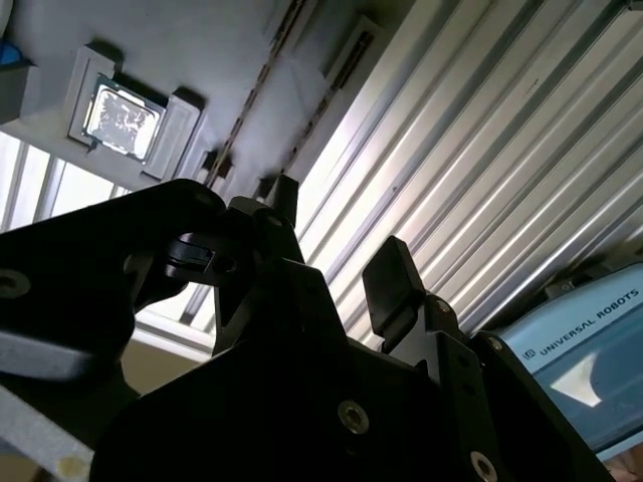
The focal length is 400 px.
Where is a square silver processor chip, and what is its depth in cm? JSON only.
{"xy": [122, 121], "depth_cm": 21.8}
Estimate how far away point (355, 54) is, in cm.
19.8
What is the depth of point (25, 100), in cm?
22.0
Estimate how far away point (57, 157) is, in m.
0.239
